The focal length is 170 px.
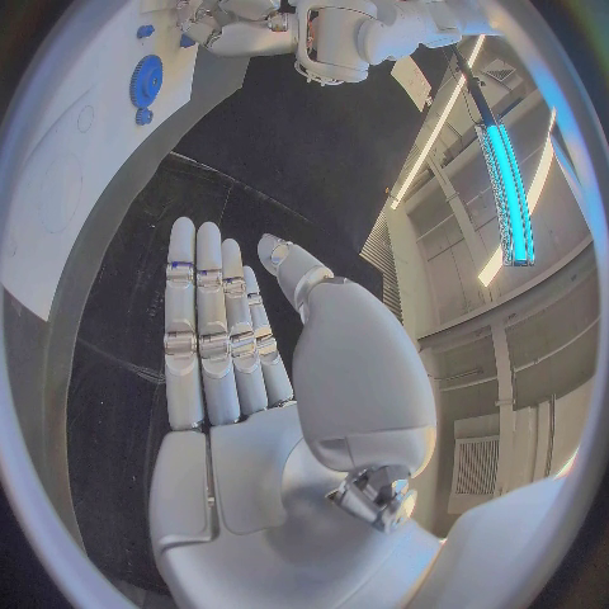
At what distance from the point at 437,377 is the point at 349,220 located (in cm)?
192.8

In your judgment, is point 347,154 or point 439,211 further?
point 439,211

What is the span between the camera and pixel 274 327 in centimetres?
75.4

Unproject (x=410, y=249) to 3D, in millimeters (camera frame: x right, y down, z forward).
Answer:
(1627, -635, 2107)

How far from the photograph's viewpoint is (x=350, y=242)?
44.88 inches

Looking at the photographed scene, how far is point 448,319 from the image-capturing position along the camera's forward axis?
1.892m

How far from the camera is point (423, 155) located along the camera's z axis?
148.6 centimetres

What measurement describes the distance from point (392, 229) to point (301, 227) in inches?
64.28

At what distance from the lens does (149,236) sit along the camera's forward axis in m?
0.578

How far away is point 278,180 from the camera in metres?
0.851

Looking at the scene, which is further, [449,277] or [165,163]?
[449,277]

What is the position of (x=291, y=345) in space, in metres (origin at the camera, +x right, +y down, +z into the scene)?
(-0.029, 0.151, 0.764)

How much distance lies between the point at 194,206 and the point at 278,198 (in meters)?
0.461

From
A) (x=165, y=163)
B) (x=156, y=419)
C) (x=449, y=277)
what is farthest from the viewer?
(x=449, y=277)

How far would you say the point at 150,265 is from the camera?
0.571 meters

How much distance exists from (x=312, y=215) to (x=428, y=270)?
246.6cm

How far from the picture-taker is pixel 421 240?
246.9cm

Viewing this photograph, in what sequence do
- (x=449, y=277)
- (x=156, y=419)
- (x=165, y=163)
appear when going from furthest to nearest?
(x=449, y=277)
(x=165, y=163)
(x=156, y=419)

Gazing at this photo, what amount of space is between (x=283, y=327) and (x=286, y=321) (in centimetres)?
2.8

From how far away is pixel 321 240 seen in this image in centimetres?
100.5

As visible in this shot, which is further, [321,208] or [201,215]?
[321,208]

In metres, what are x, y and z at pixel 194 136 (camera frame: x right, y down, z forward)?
(-0.541, -0.706, 0.634)

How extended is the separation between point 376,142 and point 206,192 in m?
0.977
